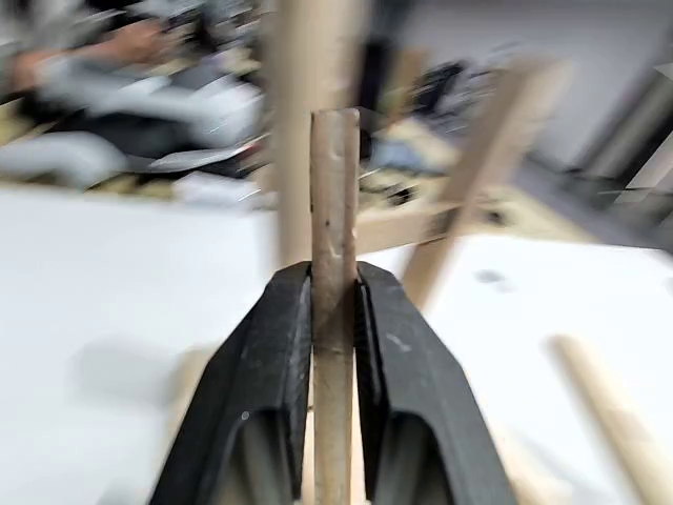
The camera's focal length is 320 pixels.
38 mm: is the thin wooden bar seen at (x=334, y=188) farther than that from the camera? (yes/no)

yes

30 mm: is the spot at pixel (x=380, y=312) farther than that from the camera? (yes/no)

yes

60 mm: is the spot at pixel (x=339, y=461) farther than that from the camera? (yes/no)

yes

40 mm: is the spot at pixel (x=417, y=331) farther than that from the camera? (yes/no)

yes

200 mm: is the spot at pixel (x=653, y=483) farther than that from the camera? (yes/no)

yes

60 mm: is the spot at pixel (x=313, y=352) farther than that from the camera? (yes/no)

yes

